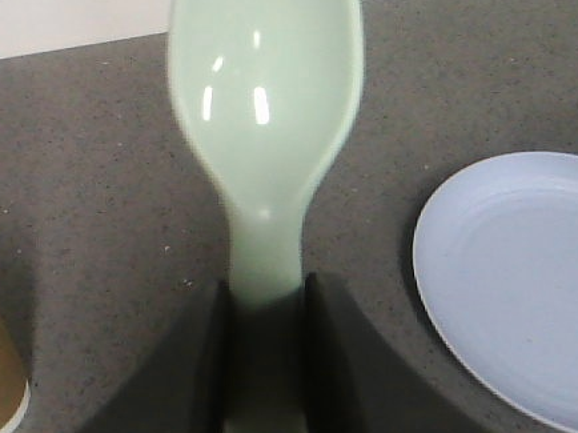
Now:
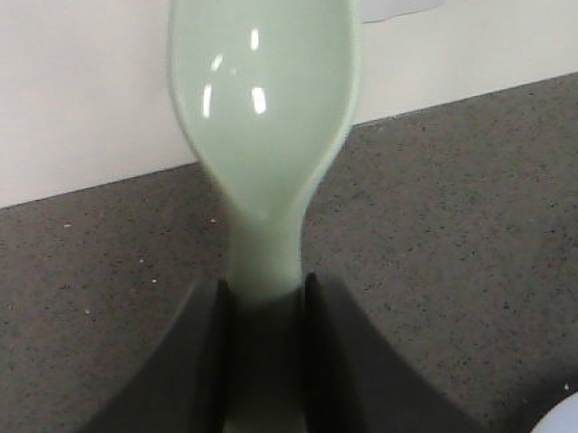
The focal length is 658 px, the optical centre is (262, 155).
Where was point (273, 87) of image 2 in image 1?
moved
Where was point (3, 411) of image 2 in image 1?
[51, 172]
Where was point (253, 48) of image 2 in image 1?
moved
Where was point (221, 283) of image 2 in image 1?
on the gripper
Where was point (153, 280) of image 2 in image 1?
hidden
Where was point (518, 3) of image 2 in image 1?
out of view
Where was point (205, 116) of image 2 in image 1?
moved
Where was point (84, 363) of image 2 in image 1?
[113, 146]
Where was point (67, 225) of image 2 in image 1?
[102, 61]
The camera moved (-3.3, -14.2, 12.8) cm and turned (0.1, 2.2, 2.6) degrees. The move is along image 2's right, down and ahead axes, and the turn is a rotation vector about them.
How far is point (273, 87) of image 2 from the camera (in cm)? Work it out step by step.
In image 1: it moved, so can't triangulate
Depth ≈ 13.0 cm
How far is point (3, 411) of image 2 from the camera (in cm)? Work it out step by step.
In image 1: (51, 172)
Lens distortion: small
Without the rotation = (51, 172) rotated by (-0.1, -2.2, -2.6) degrees = (24, 184)
Shift in y = 184 - 411 = -227 px
Pixels from centre = 184 - 155 = 29 px
Depth = (focal length * move down - pixels from centre * move ahead) / shift = (658 * (-14.2) - 29 * 12.8) / (-227) = (-9343.6 - 371.2) / (-227) = -9714.8 / (-227) = 42.8 cm
